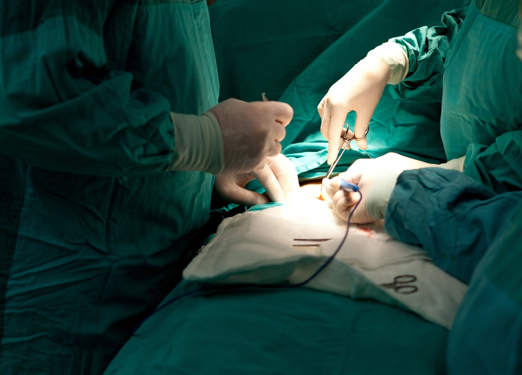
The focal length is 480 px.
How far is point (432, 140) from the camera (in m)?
0.87
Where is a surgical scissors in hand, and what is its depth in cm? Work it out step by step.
Position in the image: (344, 149)
Opposite edges: (319, 197), (368, 126)
Span in pixels = sqrt((368 - 319)^2 + (197 - 126)^2) = 86 px
True span ≈ 14.5 cm
Distance = focal length * true span / span in pixels = 480 * 14.5 / 86 = 80.9 cm
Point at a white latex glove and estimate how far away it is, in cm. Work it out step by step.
Position in the image: (360, 93)
Opposite edges: (328, 163), (398, 45)
Span in pixels = sqrt((398 - 328)^2 + (163 - 45)^2) = 137 px
True span ≈ 22.2 cm
Distance = focal length * true span / span in pixels = 480 * 22.2 / 137 = 77.8 cm
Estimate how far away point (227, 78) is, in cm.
92.9
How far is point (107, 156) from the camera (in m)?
0.51
